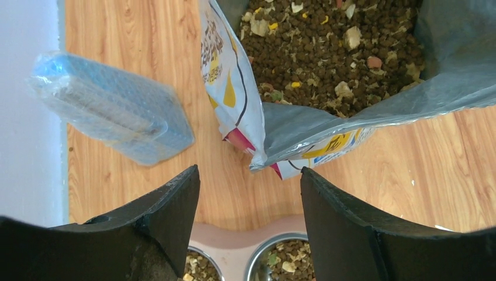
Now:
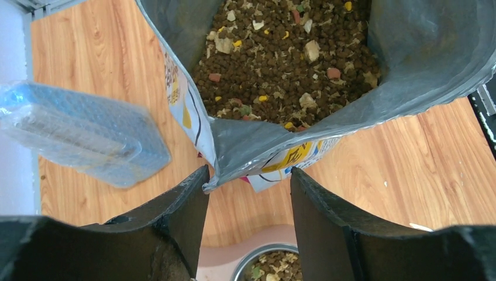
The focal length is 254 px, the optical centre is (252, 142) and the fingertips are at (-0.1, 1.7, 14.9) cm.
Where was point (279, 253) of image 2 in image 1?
[297, 242]
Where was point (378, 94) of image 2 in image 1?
[433, 85]
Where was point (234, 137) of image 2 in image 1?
[274, 119]
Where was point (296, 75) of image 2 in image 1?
[333, 63]
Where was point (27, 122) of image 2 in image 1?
[65, 93]
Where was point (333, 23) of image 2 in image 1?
[378, 9]
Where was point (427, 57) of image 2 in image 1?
[487, 48]
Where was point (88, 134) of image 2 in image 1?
[119, 109]
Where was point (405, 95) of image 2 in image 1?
[464, 87]
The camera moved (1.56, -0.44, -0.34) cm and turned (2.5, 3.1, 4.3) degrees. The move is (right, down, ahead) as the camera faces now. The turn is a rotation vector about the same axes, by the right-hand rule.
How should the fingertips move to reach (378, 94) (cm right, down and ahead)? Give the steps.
In image 1: (433, 85)
Lens distortion: small
With the camera's turn undone = (433, 85) rotated by (-2.5, -3.1, -4.3) degrees = (407, 86)
Shift in x = 407 − 378 = 29 px
Pixels from centre = 407 − 252 = 155 px
Depth = (focal length × move right − pixels from centre × move ahead) ÷ shift = (254 × 1.56 − 155 × (-0.34)) ÷ 29 = (396.24 − (-52.7)) ÷ 29 = 448.94 ÷ 29 = 15.5 cm
Right of the camera = (x − centre x) × depth ÷ focal length = (378 − 252) × 15.5 ÷ 254 = 7.7 cm
Down from the camera = (y − centre y) × depth ÷ focal length = (94 − 142) × 15.5 ÷ 254 = -2.9 cm
From the fingertips = (right, down, depth) − fingertips = (7.7, -2.9, 15.5) − (-0.1, 1.7, 14.9) = (7.8, -4.6, 0.6) cm
Between the fingers? no
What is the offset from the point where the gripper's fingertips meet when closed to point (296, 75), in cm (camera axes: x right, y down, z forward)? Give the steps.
In image 1: (333, 63)
Lens distortion: small
With the camera's turn undone = (333, 63) rotated by (-2.5, -3.1, -4.3) degrees = (312, 71)
Shift in x = 312 − 296 = 16 px
Pixels from centre = 312 − 252 = 60 px
Depth = (focal length × move right − pixels from centre × move ahead) ÷ shift = (254 × 1.56 − 60 × (-0.34)) ÷ 16 = (396.24 − (-20.4)) ÷ 16 = 416.64 ÷ 16 = 26.0 cm
Right of the camera = (x − centre x) × depth ÷ focal length = (296 − 252) × 26.0 ÷ 254 = 4.5 cm
Down from the camera = (y − centre y) × depth ÷ focal length = (75 − 142) × 26.0 ÷ 254 = -6.9 cm
From the fingertips = (right, down, depth) − fingertips = (4.5, -6.9, 26.0) − (-0.1, 1.7, 14.9) = (4.6, -8.6, 11.1) cm
Between the fingers? no
